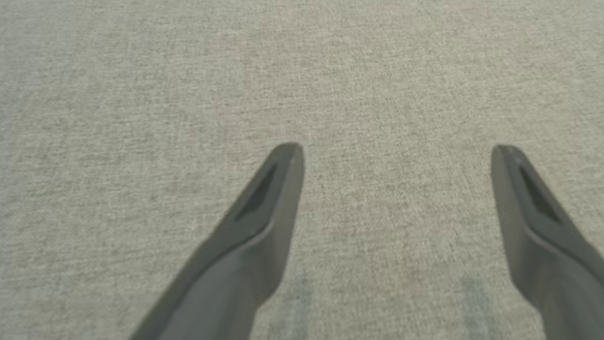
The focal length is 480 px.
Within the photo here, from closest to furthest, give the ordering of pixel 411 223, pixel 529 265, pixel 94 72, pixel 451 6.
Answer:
pixel 529 265 → pixel 411 223 → pixel 94 72 → pixel 451 6

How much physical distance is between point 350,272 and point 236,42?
0.423 ft

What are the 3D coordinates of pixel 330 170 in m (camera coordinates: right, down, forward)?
(0.010, 0.000, 0.159)

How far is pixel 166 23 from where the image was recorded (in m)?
0.235

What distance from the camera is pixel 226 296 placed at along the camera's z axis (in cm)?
7.7

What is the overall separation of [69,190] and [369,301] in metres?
0.101

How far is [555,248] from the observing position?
72 millimetres

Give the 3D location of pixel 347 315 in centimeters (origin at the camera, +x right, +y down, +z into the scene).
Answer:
(1.2, 3.8, 12.6)

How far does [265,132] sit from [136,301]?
69 millimetres

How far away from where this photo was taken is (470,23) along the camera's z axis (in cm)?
22.2

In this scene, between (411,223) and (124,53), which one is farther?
(124,53)

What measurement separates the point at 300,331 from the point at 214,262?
2.12 inches

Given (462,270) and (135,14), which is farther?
(135,14)

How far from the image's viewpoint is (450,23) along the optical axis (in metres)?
0.223

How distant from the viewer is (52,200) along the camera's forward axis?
0.160 m

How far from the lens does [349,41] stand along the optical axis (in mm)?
214

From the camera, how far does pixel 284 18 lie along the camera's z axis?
9.23 inches

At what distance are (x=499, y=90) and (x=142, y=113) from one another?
13.9 centimetres

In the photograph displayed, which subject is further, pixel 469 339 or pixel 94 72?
pixel 94 72

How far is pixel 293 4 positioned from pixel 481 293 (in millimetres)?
179

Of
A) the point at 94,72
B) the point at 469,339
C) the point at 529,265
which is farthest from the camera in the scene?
the point at 94,72

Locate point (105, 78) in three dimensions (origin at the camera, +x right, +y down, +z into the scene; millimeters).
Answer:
(-79, -37, 204)

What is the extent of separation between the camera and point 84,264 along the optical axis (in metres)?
0.144
